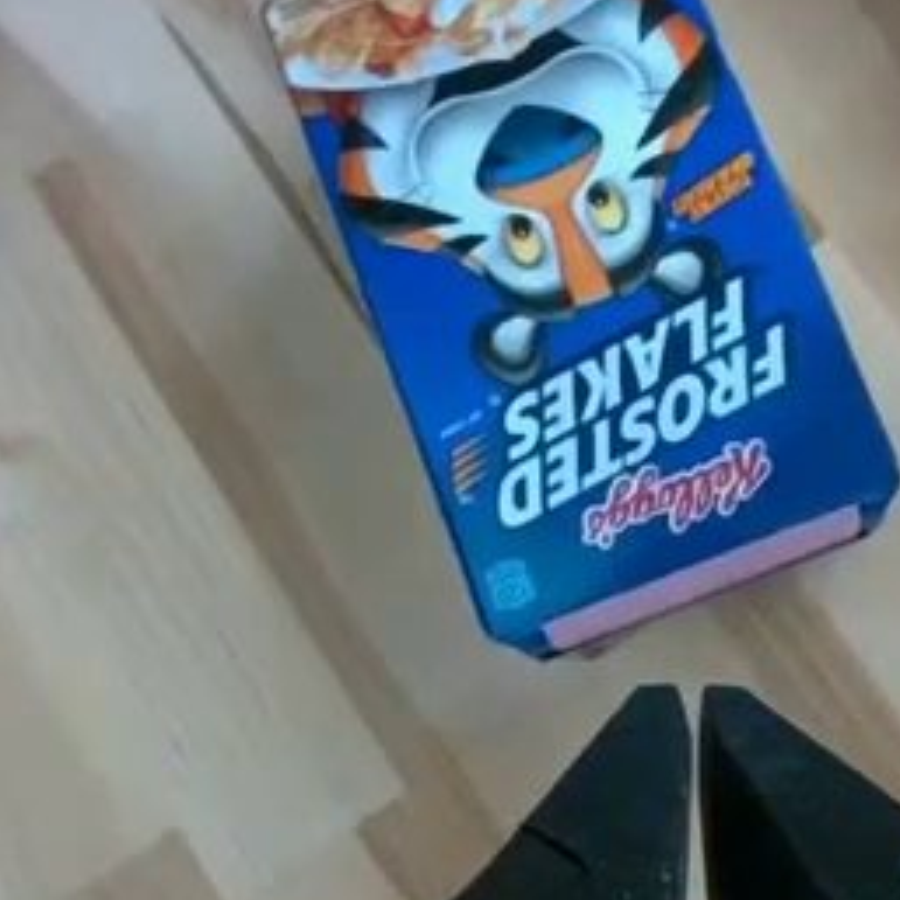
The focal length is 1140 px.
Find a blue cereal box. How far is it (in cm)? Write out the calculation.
Location: (653, 439)
Edge pixels: (381, 339), (777, 180)
Size in pixels = √((777 - 381)² + (339 - 180)²) = 427 px
Actual size ≈ 7.0 cm
Distance from the camera = focal length × actual size / size in pixels = 1140 × 7.0 / 427 = 18.7 cm
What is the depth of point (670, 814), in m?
0.08
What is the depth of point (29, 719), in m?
0.23
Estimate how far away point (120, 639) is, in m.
0.23
